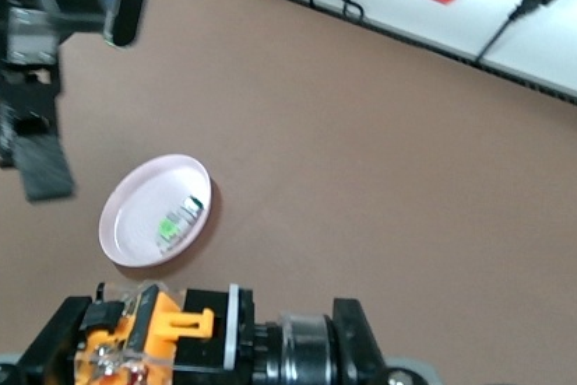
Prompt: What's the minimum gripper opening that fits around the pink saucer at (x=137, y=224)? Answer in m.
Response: ~0.186 meters

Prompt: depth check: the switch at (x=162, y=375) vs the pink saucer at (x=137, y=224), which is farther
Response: the pink saucer

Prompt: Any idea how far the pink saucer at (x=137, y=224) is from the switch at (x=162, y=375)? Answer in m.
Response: ~0.694 meters

